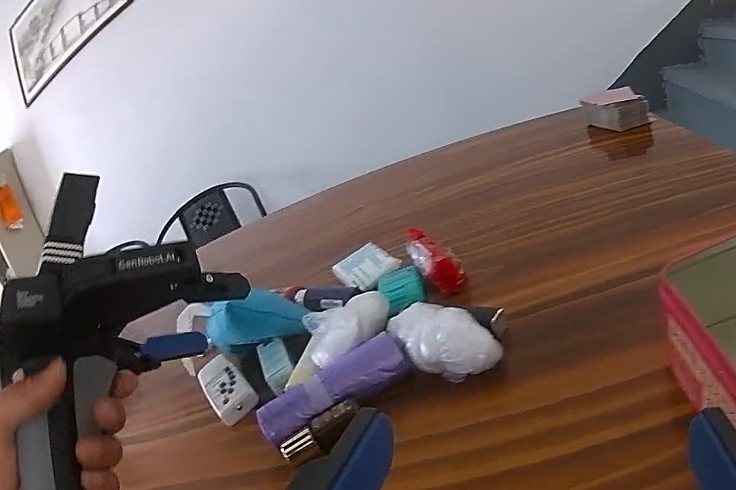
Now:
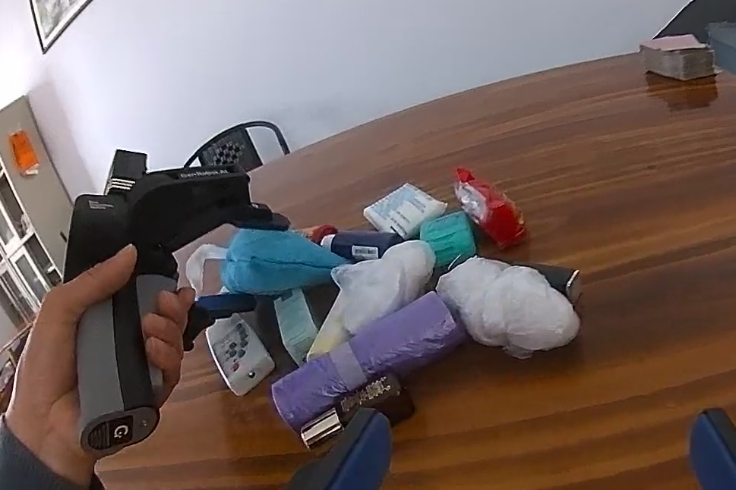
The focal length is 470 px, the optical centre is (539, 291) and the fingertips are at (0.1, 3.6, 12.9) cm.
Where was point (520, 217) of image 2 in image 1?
[461, 268]
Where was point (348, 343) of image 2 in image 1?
[317, 376]
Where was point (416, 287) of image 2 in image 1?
[372, 329]
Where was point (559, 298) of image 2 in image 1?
[482, 331]
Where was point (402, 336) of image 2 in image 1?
[361, 368]
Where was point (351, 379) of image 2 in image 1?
[320, 403]
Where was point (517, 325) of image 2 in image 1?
[448, 354]
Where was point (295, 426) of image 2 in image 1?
[276, 443]
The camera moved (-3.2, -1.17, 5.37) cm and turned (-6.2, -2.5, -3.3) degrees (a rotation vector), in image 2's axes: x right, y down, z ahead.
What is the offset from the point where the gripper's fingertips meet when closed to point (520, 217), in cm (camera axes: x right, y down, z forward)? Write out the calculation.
Match in image 1: (461, 268)
Lens distortion: small
Without the rotation = (461, 268) rotated by (6.2, 2.5, 3.3) degrees = (484, 213)
Parallax in x = 484 - 520 = -36 px
Pixels from centre = 484 - 539 = -55 px
Depth = (focal length * move right - pixels from centre * move ahead) / parallax = (470 * (-3.2) - (-55) * 5.37) / (-36) = (-1504 - (-295.35)) / (-36) = -1208.65 / (-36) = 33.6 cm
Right of the camera = (x - centre x) * depth / focal length = (520 - 539) * 33.6 / 470 = -1.4 cm
Down from the camera = (y - centre y) * depth / focal length = (217 - 291) * 33.6 / 470 = -5.3 cm
Offset = (right, down, depth) - fingertips = (-1.4, -5.3, 33.6) - (0.1, 3.6, 12.9) = (-1.5, -8.9, 20.7) cm
Would the fingertips close on that exact spot? no
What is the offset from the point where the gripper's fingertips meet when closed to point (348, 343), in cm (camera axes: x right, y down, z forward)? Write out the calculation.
Match in image 1: (317, 376)
Lens distortion: too large to triangulate
Depth ~ 23.3 cm
Right of the camera ~ -10.1 cm
Down from the camera ~ 2.8 cm
Offset = (right, down, depth) - fingertips = (-10.1, 2.8, 23.3) - (0.1, 3.6, 12.9) = (-10.2, -0.8, 10.4) cm
Would the fingertips close on that exact spot? no
